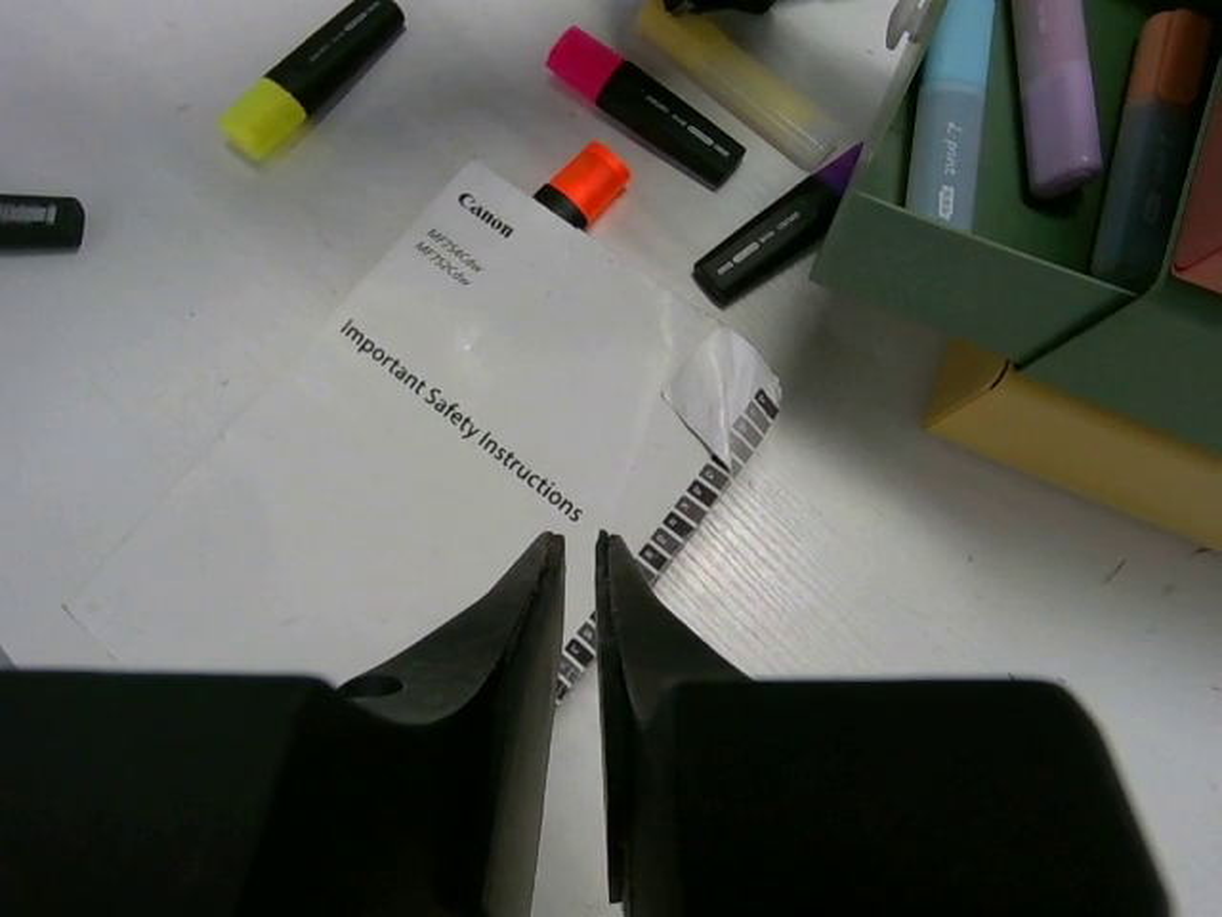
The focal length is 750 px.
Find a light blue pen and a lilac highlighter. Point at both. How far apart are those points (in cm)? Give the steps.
Light blue pen: pixel (944, 163), depth ≈ 26.4 cm
Lilac highlighter: pixel (1051, 27), depth ≈ 27.5 cm
Offset across the image ≈ 7.2 cm
Depth offset = 27.5 − 26.4 = 1.1 cm
Distance = √(offset across the image² + depth offset²) = √(7.2² + 1.1²) = 7.3 cm
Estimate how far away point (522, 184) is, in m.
0.357
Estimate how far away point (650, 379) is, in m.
0.303
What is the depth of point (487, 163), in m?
0.359
